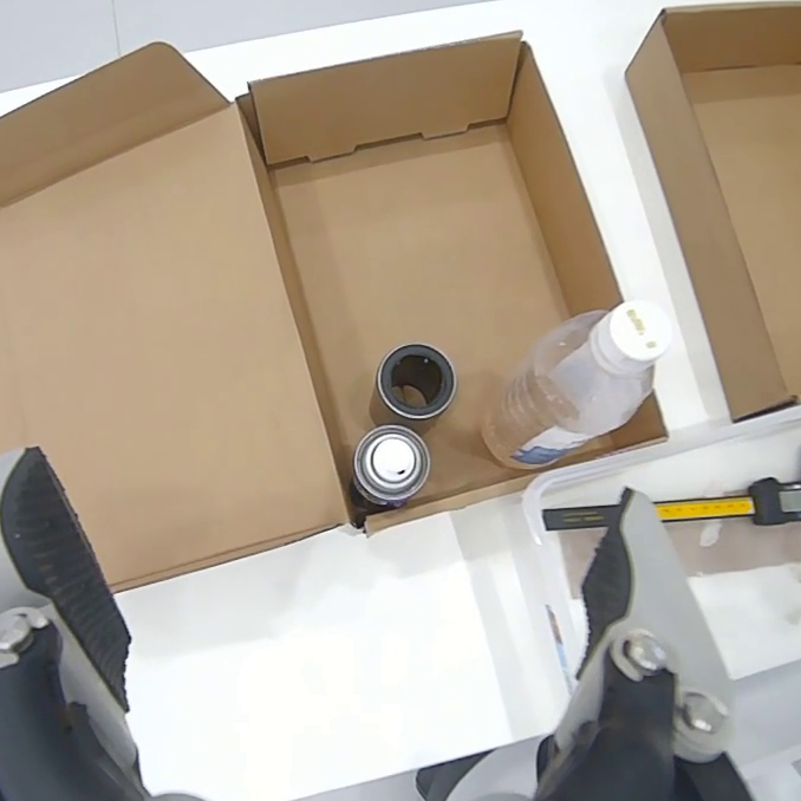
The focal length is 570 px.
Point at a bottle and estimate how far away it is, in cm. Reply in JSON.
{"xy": [590, 375], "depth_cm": 27.4}
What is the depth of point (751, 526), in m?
0.424
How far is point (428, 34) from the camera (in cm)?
47.6
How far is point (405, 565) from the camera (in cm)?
41.5
